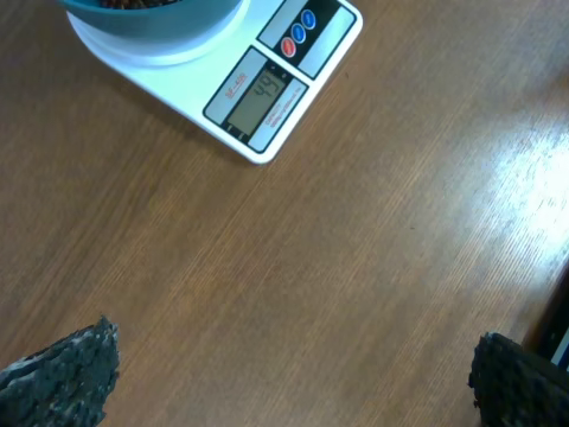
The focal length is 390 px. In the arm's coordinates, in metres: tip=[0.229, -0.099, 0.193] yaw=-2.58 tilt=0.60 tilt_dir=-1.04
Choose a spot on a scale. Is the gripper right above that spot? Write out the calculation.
Scale: at (238, 69)
Going straight down, the gripper lands at: (293, 294)
Error right in the picture: about -0.046 m
Error up in the picture: about 0.172 m
Picture right, in the arm's axes = (cos(yaw), sin(yaw)) = (cos(-2.58), sin(-2.58)) = (-0.846, -0.533)
Picture up, in the arm's axes = (-sin(yaw), cos(yaw)) = (0.533, -0.846)
Move = error right * picture right + error up * picture up = -0.046 * (-0.846, -0.533) + 0.172 * (0.533, -0.846) = (0.131, -0.121) m
New position = tip + move = (0.229, -0.099) + (0.131, -0.121) = (0.360, -0.220) m
Length of the move = sqrt(0.131^2 + (-0.121)^2) = 0.178 m
Lined up (within 0.02 m)? 0.178 >= 0.02, so no
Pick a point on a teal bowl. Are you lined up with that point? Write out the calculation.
Teal bowl: at (178, 19)
Going straight down, the gripper lands at: (293, 294)
Error right in the picture: about -0.074 m
Error up in the picture: about 0.171 m
Picture right, in the arm's axes = (cos(yaw), sin(yaw)) = (cos(-2.58), sin(-2.58)) = (-0.846, -0.533)
Picture up, in the arm's axes = (-sin(yaw), cos(yaw)) = (0.533, -0.846)
Move = error right * picture right + error up * picture up = -0.074 * (-0.846, -0.533) + 0.171 * (0.533, -0.846) = (0.154, -0.105) m
New position = tip + move = (0.229, -0.099) + (0.154, -0.105) = (0.383, -0.204) m
Length of the move = sqrt(0.154^2 + (-0.105)^2) = 0.186 m
Lined up (within 0.02 m)? 0.186 >= 0.02, so no
